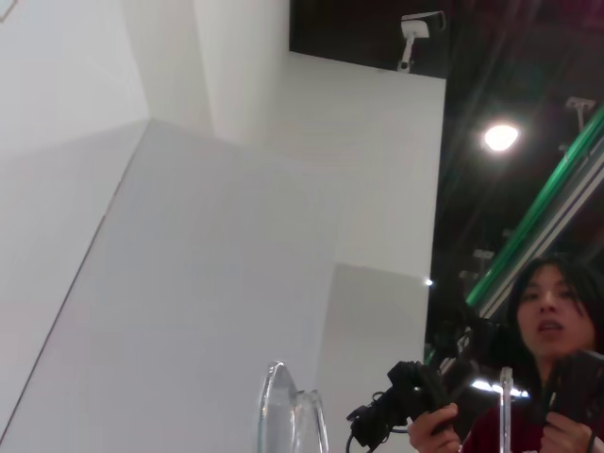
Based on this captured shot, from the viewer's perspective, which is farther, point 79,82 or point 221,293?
point 221,293

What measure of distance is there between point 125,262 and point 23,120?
0.312 meters

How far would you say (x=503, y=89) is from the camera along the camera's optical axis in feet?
11.029

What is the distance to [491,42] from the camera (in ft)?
10.180

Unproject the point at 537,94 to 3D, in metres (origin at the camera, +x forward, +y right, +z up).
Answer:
(3.346, 1.393, 0.776)

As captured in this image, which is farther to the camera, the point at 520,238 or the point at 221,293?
the point at 520,238

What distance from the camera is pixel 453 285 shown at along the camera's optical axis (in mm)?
5380

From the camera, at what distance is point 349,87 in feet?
7.932

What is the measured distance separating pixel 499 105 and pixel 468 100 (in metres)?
0.183

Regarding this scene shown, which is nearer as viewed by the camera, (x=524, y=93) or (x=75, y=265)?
(x=75, y=265)

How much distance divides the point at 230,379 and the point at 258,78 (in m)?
1.371

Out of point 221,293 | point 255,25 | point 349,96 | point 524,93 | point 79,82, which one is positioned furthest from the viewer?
point 524,93

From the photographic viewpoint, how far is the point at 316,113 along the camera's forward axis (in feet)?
7.601

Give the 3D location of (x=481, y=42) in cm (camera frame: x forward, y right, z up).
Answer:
(311.5, 99.9, 100.2)

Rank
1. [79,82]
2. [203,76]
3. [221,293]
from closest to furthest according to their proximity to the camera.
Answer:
[79,82] → [221,293] → [203,76]

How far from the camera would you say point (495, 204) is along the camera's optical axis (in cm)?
429.6

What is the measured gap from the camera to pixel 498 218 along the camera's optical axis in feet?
14.532

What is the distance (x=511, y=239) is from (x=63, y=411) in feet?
12.149

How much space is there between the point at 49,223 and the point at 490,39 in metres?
2.857

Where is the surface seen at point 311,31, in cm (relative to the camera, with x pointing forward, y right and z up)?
(241.6, 6.8, 82.7)

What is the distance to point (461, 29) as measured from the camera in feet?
10.041

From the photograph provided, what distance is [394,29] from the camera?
2349 millimetres

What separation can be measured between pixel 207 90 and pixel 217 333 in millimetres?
702
